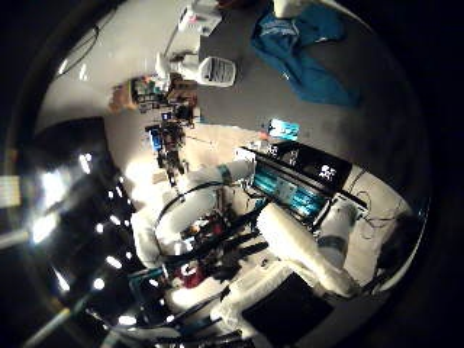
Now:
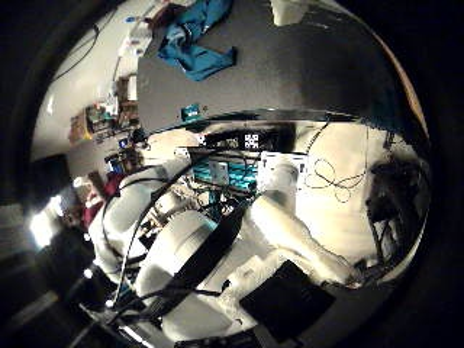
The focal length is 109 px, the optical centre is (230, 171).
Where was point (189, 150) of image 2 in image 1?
[258, 157]
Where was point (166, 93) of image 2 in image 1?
[248, 91]
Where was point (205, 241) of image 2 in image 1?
moved
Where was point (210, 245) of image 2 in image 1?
moved
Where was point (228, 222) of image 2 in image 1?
moved
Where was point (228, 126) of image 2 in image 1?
hidden
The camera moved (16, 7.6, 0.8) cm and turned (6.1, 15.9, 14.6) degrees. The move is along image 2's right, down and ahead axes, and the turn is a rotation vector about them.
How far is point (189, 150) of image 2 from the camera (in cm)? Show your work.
In image 1: (258, 157)
Lens distortion: small
With the camera's turn undone = (258, 157) rotated by (-6.1, -15.9, -14.6) degrees = (225, 166)
Disparity in x = 225 - 189 = 36 px
Pixels from centre = 225 - 230 = -5 px
Depth = (focal length * move right - pixels from centre * move ahead) / disparity = (109 * 16 - (-5) * 0.8) / 36 = (1744 - (-4)) / 36 = 1748 / 36 = 48.6 cm
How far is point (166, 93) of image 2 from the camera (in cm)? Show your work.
In image 1: (248, 91)
Lens distortion: too large to triangulate
Depth by eye ≈ 33.6 cm
